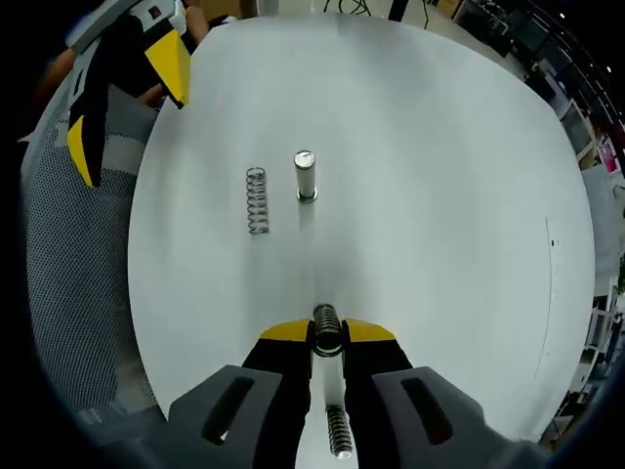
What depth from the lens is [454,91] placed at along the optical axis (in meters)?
0.200

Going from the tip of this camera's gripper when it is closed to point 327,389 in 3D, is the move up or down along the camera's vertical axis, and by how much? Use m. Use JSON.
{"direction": "down", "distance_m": 0.063}

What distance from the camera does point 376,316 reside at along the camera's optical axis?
145mm

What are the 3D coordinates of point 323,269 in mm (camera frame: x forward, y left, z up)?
(150, -3, -26)

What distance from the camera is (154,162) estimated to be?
160 millimetres

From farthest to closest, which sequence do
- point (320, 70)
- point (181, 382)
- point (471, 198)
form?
point (320, 70) → point (471, 198) → point (181, 382)

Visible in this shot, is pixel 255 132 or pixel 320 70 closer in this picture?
pixel 255 132

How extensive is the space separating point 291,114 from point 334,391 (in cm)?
24.7

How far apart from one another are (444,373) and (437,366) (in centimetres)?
1.5

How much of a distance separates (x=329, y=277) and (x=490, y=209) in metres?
0.188

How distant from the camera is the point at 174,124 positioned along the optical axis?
169 mm

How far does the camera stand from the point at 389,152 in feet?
0.559

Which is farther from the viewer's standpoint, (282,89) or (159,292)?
(282,89)

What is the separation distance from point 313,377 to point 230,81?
31.4cm

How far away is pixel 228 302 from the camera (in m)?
0.141

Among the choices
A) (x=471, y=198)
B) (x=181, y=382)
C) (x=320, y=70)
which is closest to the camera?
(x=181, y=382)

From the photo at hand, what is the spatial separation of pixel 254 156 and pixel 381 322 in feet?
0.560

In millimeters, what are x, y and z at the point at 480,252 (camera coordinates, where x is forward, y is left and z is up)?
(158, -158, -19)

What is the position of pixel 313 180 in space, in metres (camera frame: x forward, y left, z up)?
(0.128, 0.004, 0.033)

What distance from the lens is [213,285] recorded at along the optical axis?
0.469 ft

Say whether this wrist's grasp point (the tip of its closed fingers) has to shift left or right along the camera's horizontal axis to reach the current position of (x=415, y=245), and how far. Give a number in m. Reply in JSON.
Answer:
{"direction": "right", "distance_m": 0.073}

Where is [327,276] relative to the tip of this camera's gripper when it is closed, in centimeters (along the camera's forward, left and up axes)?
(2.3, -0.1, 3.1)

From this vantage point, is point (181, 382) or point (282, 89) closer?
point (181, 382)

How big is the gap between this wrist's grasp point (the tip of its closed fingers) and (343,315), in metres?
0.022

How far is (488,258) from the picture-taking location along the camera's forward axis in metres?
0.158

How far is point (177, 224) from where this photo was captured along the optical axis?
0.150m

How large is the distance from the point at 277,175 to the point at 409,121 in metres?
0.147
